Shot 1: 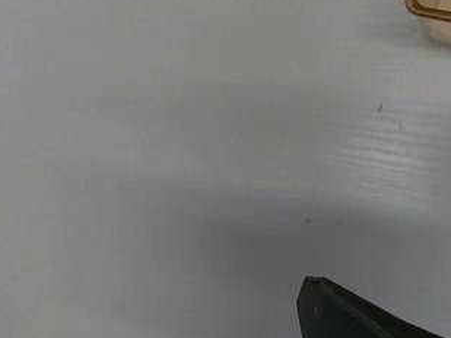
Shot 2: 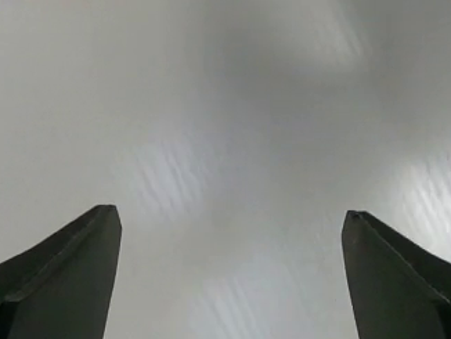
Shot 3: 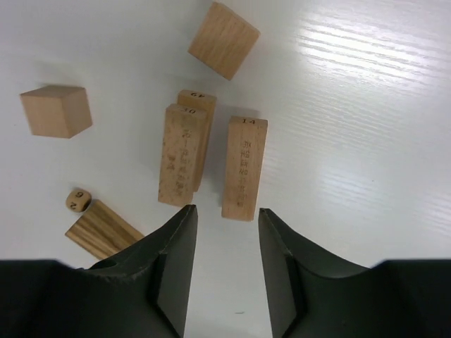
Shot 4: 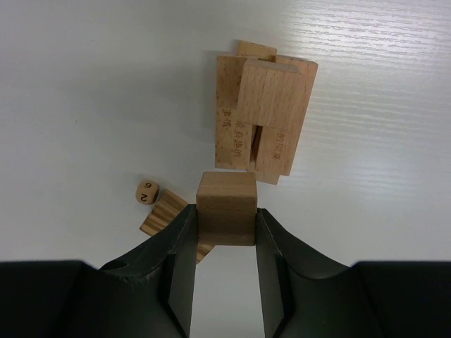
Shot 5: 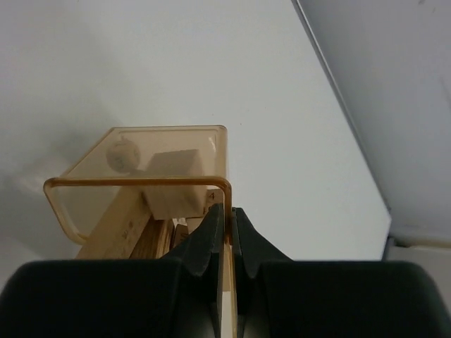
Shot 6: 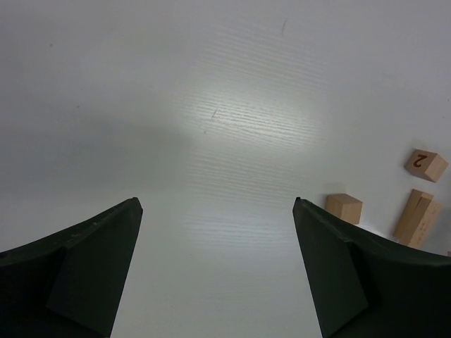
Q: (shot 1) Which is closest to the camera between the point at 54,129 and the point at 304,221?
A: The nearer one is the point at 304,221.
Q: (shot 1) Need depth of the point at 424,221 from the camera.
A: Roughly 10.8 inches.
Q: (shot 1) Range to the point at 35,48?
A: About 13.7 inches from the camera.
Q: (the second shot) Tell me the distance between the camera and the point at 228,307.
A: Maybe 11.4 inches.
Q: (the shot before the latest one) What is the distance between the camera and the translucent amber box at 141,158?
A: I'd say 5.6 inches.
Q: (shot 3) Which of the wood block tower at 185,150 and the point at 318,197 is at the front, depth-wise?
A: It's the wood block tower at 185,150.
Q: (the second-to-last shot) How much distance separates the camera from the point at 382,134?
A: It's about 23.2 inches away.
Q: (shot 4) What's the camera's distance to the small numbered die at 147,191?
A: Depth: 9.1 inches.
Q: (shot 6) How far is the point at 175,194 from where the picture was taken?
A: About 11.5 inches from the camera.
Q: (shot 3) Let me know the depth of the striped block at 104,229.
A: Roughly 9.5 inches from the viewpoint.
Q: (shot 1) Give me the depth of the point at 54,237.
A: Depth: 13.5 inches.
